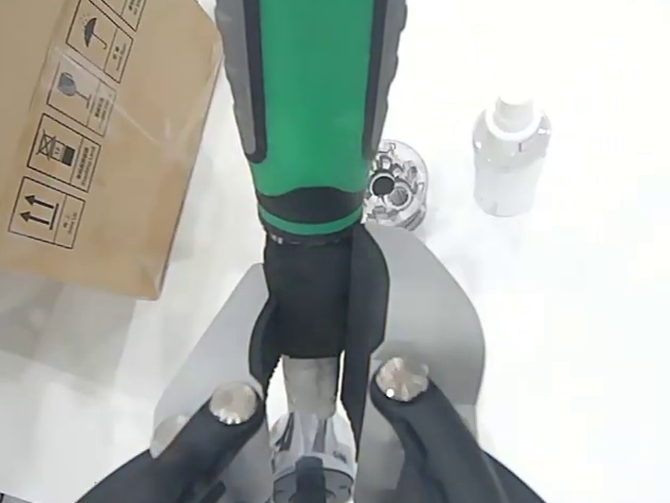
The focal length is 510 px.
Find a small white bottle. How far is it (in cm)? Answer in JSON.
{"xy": [511, 136], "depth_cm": 25.0}
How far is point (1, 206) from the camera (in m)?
0.273
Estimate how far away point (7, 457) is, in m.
0.432
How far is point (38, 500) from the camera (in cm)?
41.5
